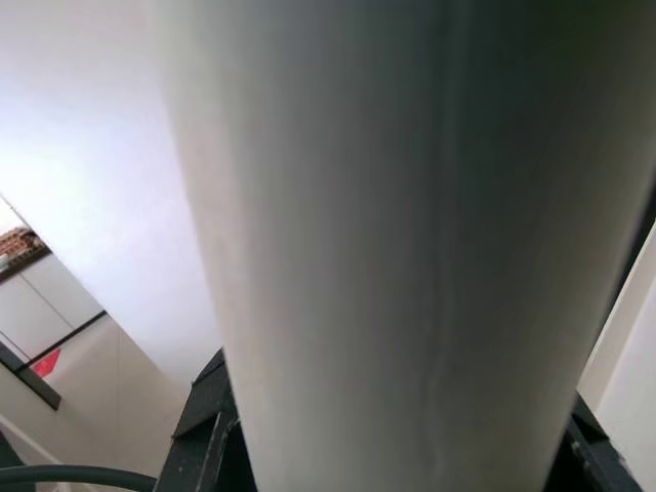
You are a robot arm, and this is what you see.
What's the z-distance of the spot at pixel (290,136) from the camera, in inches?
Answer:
Approx. 1.6 in
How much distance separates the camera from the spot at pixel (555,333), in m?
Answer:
Approx. 0.048 m
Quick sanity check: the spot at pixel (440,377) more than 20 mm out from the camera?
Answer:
Yes
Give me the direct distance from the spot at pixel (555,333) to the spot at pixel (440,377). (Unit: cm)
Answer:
Approx. 1.5 cm
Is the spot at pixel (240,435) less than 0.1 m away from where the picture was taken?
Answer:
Yes
